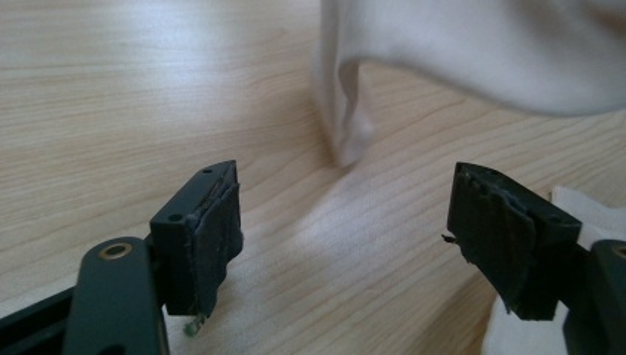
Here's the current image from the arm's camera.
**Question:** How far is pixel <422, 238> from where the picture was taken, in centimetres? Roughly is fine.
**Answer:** Looks like 14 cm.

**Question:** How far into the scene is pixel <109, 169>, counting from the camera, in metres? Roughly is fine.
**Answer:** The depth is 0.12 m.

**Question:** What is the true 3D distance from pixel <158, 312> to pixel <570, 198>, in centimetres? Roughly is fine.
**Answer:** The distance is about 22 cm.

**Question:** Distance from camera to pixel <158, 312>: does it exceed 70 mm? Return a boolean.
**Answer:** False

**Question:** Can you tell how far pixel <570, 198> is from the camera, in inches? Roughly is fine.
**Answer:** About 7 in from the camera.

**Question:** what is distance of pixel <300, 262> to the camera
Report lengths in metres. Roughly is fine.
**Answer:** The camera is 0.12 m from pixel <300, 262>.

